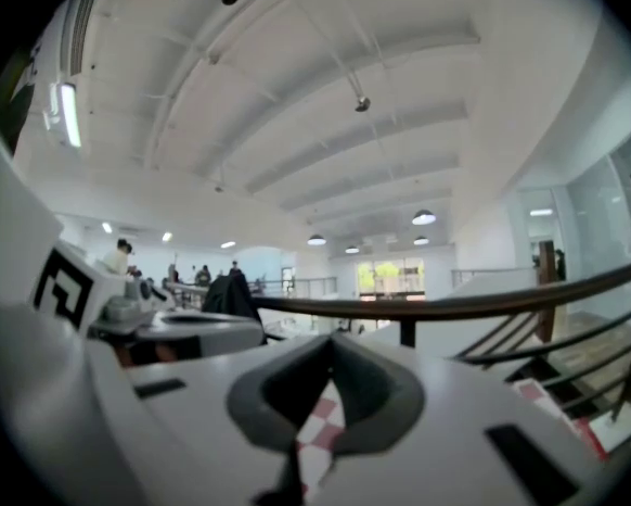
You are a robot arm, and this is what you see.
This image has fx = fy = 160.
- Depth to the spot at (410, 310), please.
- ~47.9 cm
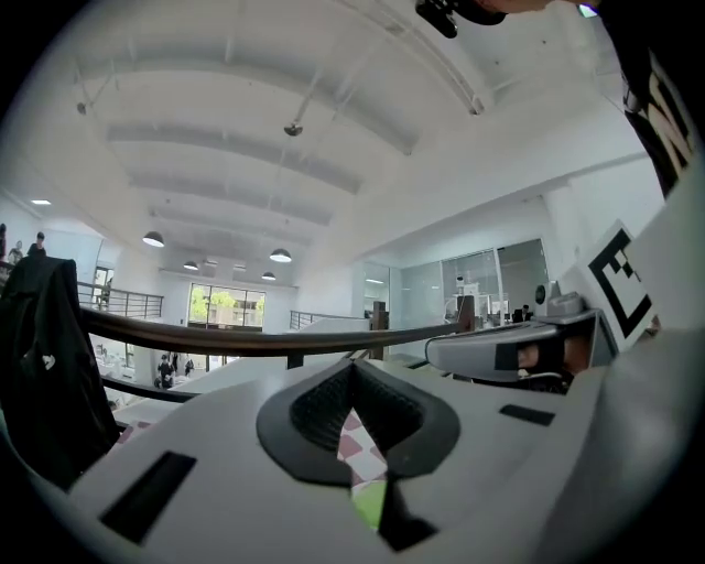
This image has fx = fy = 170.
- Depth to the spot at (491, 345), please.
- ~7.8 cm
